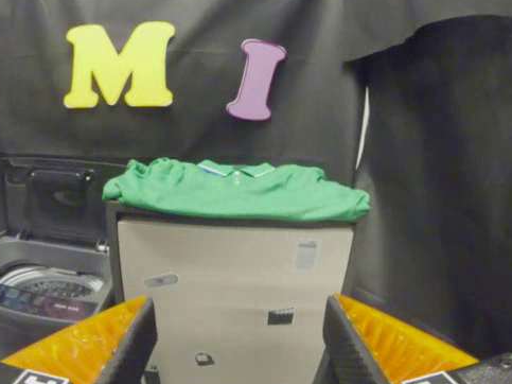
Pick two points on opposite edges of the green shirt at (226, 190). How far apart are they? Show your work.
Actual size ~ 41.5 cm
Edges: (105, 184), (368, 197)
Size in the image = sqrt((368 - 105)**2 + (197 - 184)**2) = 263 px
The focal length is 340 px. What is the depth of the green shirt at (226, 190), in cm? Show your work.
Distance from the camera = focal length * actual size / size in the image = 340 * 41.5 / 263 = 53.7 cm
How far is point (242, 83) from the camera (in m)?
1.073
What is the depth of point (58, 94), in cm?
97.4
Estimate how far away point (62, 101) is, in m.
0.981
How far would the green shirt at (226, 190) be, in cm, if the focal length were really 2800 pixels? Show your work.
Distance from the camera = focal length * actual size / size in the image = 2800 * 41.5 / 263 = 441.8 cm
